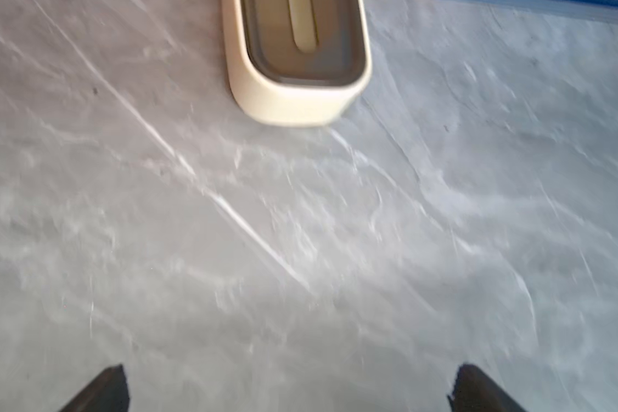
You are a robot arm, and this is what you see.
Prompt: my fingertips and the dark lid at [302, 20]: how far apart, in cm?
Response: It's 29.2 cm.

